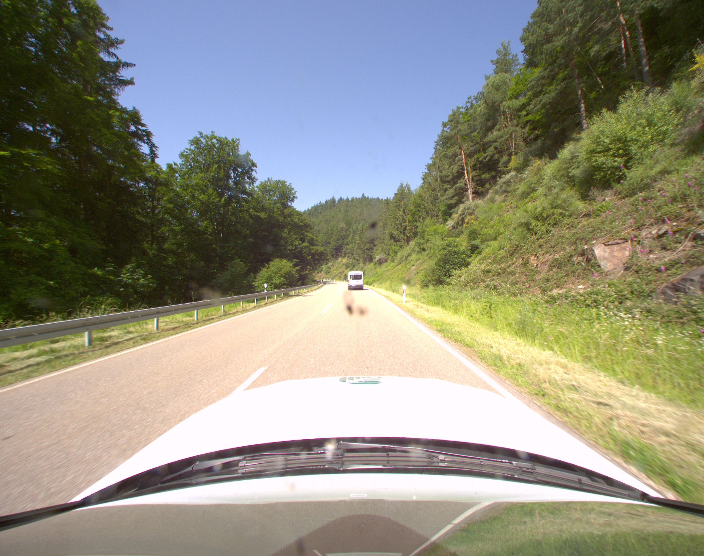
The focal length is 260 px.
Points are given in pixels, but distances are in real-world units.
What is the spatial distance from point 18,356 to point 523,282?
16.8m

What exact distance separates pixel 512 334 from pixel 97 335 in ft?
38.2

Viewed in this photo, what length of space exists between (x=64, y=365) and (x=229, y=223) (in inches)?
1690

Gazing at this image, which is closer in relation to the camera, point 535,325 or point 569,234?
point 535,325

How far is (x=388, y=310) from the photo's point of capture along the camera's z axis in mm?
12151

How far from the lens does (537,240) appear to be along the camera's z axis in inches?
544

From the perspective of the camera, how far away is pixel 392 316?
409 inches

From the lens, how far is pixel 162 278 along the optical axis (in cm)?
3552

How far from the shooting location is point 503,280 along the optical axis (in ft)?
46.6

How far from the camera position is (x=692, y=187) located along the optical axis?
869cm

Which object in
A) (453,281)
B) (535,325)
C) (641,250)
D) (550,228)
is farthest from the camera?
(453,281)

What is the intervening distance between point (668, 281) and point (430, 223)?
125 feet

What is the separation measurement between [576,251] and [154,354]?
15.2 metres

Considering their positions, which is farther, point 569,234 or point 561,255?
point 569,234

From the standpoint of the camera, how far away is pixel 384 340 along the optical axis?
6350mm

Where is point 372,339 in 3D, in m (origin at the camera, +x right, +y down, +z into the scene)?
(0.40, 1.58, 6.66)

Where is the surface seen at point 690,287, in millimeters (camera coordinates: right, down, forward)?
(7839, 262, 6182)

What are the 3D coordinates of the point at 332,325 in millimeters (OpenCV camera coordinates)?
(-787, 1583, 8600)

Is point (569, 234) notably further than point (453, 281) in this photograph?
No

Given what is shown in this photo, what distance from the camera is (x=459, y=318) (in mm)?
10010

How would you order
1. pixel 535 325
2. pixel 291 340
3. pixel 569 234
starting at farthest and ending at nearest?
pixel 569 234 > pixel 535 325 > pixel 291 340

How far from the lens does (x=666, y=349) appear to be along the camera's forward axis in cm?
430

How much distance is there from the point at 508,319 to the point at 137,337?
32.7 ft
